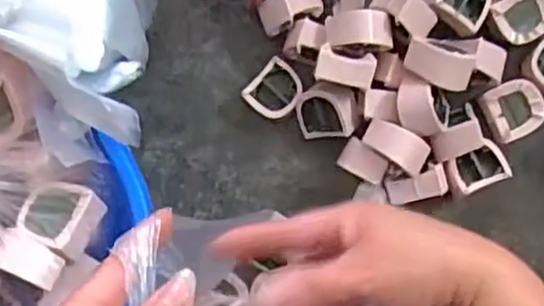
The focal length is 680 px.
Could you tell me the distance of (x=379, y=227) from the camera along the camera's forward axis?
0.353m

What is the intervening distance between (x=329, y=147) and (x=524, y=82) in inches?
6.62

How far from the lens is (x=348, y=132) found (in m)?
0.567

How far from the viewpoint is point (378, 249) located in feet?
1.143

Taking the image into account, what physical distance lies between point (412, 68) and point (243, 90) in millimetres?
143

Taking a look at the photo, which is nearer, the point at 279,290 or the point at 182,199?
the point at 279,290

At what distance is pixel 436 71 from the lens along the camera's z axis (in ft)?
1.764

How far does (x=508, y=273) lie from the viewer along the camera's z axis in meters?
0.332

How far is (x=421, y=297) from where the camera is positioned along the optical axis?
1.115 feet

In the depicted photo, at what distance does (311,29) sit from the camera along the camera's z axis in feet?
1.837

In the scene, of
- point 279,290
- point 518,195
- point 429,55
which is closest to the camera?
point 279,290

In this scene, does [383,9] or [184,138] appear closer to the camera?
[383,9]

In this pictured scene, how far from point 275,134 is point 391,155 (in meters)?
0.111

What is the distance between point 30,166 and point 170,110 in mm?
191

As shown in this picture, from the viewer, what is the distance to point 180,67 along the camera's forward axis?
604 mm

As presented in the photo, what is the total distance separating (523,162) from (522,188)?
0.023 metres

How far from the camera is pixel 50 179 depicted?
457 mm

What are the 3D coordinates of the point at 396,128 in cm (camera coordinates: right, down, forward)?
(9.7, -1.9, 53.6)

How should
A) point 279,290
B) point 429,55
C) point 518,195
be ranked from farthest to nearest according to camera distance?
point 518,195, point 429,55, point 279,290

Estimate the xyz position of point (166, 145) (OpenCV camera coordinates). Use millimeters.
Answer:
(-94, -7, 609)

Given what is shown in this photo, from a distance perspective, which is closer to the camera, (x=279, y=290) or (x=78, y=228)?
(x=279, y=290)

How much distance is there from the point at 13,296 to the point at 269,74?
0.903 feet

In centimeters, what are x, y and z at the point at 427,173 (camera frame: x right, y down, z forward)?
(12.6, 1.7, 55.1)
